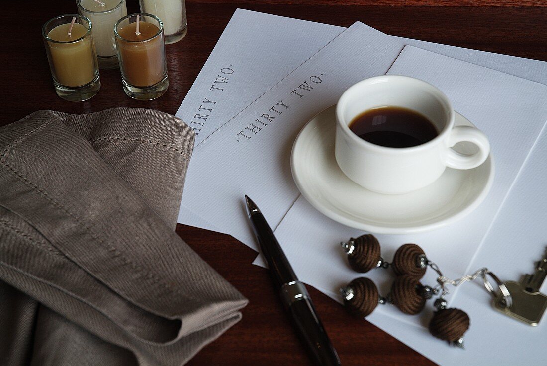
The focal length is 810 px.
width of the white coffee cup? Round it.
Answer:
8 cm.
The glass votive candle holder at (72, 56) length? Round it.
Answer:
7 cm.
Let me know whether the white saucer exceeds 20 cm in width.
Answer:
No.
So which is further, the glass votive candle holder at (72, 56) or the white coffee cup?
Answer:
The glass votive candle holder.
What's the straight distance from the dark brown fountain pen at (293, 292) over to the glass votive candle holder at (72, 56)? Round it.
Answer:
27 cm.
